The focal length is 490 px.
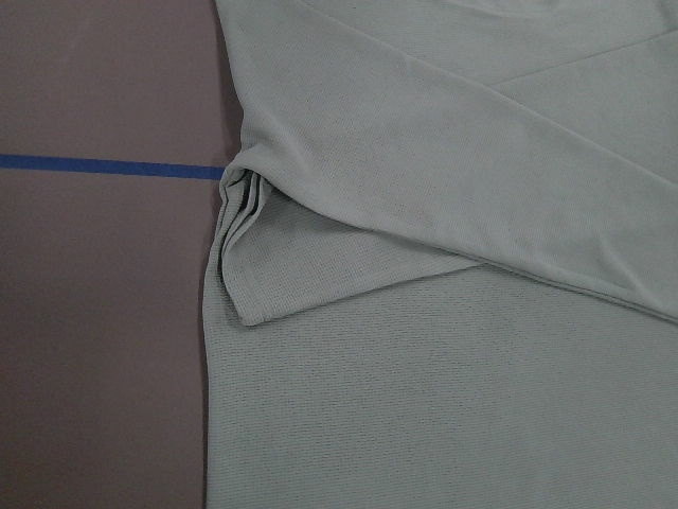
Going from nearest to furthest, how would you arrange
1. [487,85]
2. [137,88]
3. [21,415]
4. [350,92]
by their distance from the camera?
[21,415] → [137,88] → [350,92] → [487,85]

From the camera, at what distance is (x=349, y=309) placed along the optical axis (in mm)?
357

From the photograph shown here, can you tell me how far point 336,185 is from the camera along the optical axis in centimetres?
37.5

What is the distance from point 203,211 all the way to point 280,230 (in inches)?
2.20

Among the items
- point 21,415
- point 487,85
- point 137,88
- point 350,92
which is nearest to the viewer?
point 21,415

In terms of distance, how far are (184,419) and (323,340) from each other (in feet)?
0.340

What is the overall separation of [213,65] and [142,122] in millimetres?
72

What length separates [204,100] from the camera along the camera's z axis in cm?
37.4

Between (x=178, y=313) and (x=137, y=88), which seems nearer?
(x=178, y=313)

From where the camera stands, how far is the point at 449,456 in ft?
1.132

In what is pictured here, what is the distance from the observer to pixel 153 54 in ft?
1.225

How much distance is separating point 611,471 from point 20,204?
462 millimetres

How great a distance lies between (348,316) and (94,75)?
0.255 metres

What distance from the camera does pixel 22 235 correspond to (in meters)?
0.322

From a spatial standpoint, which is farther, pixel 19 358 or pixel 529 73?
pixel 529 73

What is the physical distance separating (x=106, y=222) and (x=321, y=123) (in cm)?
17.4

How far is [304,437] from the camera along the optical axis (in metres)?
0.328

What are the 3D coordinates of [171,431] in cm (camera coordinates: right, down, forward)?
(-10.7, 11.0, 31.3)

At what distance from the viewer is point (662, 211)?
0.434 meters

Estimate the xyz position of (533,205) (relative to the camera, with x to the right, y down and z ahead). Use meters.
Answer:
(0.160, -0.043, 0.408)

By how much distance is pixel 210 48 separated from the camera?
38.5cm

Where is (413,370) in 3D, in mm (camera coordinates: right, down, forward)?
(53, 81, 355)

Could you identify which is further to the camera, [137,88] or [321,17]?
[321,17]
